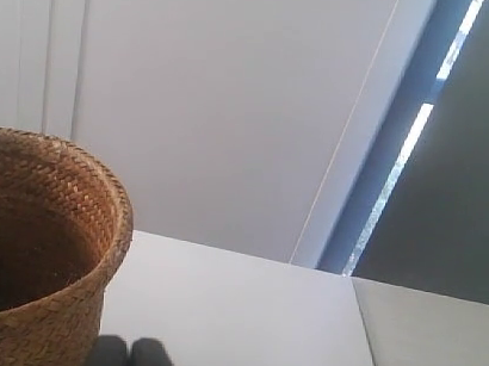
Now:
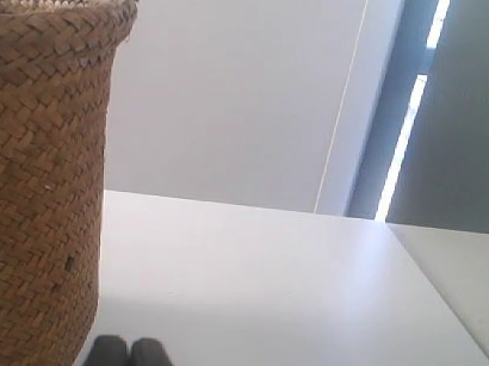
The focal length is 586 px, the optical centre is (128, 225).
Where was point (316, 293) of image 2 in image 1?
[272, 360]
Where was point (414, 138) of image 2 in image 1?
[406, 169]
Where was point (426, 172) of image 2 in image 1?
[411, 202]
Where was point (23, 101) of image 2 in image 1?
[42, 334]
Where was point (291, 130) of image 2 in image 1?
[295, 145]
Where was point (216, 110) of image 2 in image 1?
[227, 121]
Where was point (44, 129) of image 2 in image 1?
[56, 341]
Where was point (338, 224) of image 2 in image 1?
[306, 278]
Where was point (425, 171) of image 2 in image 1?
[410, 201]
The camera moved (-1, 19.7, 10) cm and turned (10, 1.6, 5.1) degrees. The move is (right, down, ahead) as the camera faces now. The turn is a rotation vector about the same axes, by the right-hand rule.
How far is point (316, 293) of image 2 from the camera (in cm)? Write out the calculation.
Same point in image 1: (272, 360)
Lens distortion: small
Corrected for the turn = (272, 360) rotated by (-10, -1.6, -5.1) degrees = (279, 458)
Disparity in y = 458 - 293 = 165 px
Pixels from centre = 458 - 225 = 233 px
Depth = (focal length * move down - pixels from centre * move ahead) / disparity = (586 * 19.7 - 233 * 10) / 165 = (11544.2 - 2330) / 165 = 9214.2 / 165 = 55.8 cm
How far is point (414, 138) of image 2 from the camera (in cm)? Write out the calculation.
Same point in image 1: (406, 169)
Lens distortion: small
Corrected for the turn = (406, 169) rotated by (-10, -1.6, -5.1) degrees = (383, 248)
Disparity in y = 248 - 138 = 110 px
Pixels from centre = 248 - 225 = 23 px
Depth = (focal length * move down - pixels from centre * move ahead) / disparity = (586 * 19.7 - 23 * 10) / 110 = (11544.2 - 230) / 110 = 11314.2 / 110 = 102.9 cm
